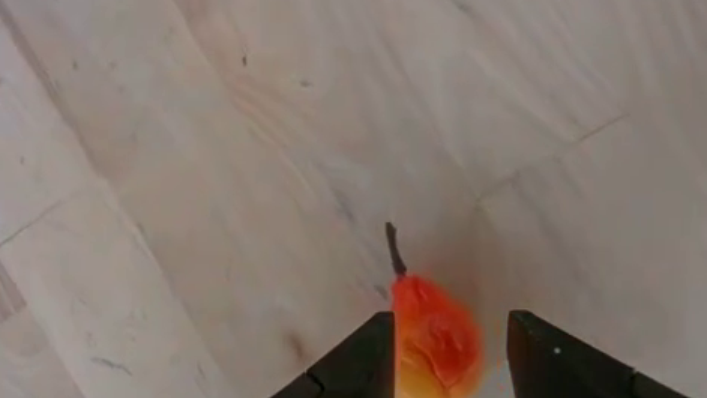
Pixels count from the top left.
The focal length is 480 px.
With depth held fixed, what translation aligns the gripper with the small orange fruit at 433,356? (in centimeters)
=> 0.3 left; 0.9 down
